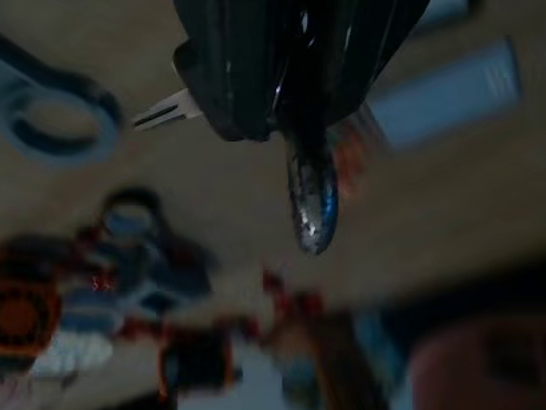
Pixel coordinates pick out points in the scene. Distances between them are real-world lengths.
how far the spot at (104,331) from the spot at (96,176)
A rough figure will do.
About 32 cm.
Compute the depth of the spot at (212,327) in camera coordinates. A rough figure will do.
About 70 cm.
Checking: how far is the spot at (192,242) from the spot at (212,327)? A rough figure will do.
About 26 cm.
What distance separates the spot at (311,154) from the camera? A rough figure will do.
About 8 cm.
